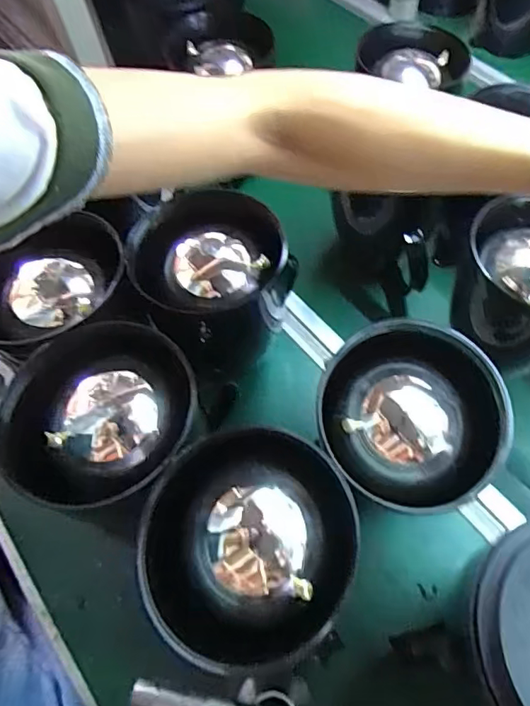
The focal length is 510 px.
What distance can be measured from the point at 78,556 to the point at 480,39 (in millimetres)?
945

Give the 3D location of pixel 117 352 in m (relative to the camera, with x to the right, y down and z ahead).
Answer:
(-0.108, -0.004, 0.394)

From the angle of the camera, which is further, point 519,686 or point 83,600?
point 83,600

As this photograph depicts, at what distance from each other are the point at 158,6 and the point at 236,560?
59.2 centimetres

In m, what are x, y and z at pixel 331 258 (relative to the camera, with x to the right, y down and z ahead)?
(0.091, -0.131, 0.671)

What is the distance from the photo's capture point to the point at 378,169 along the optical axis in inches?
11.60

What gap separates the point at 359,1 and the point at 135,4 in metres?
0.524

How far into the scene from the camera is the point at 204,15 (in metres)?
0.555

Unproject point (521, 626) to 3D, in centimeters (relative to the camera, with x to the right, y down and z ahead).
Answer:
(13.7, 14.2, 27.9)

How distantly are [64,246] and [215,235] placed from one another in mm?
126

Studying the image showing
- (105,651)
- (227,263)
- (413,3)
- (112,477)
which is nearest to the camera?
(112,477)

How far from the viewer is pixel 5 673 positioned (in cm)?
45.4

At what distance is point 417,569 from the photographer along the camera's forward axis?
47.3 centimetres

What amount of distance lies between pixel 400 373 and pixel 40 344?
0.867 ft

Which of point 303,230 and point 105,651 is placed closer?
point 105,651

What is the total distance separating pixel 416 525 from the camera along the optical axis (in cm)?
48.2

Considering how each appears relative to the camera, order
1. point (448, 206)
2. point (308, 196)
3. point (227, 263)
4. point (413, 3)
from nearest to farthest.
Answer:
point (227, 263)
point (448, 206)
point (308, 196)
point (413, 3)

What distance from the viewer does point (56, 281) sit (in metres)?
0.440

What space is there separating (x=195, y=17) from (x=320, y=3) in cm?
49.0

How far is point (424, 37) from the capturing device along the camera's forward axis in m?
0.520

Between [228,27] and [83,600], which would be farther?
[228,27]

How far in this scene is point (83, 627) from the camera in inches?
19.16

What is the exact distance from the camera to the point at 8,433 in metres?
0.388
